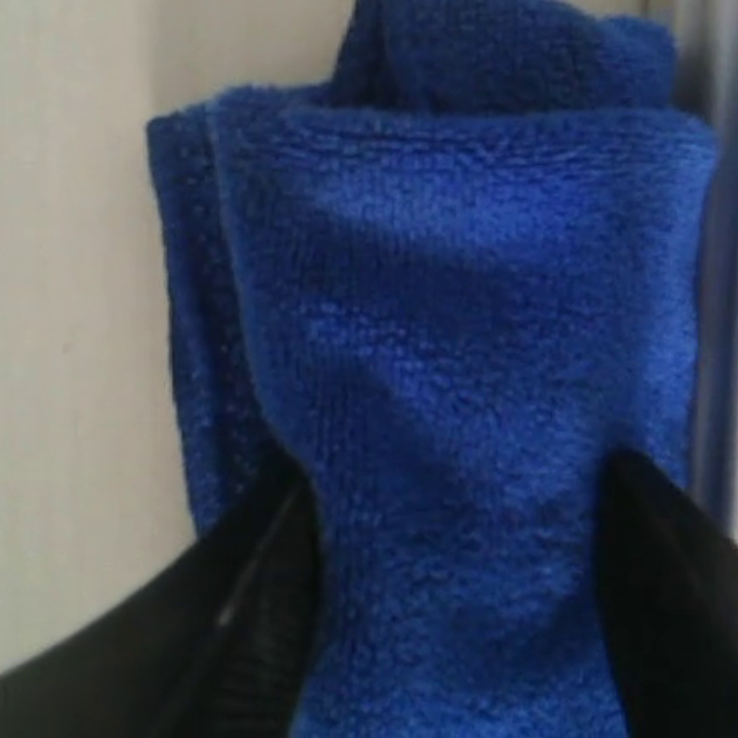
[INFO] fingertips to the blue cloth at (430, 249): 4cm.
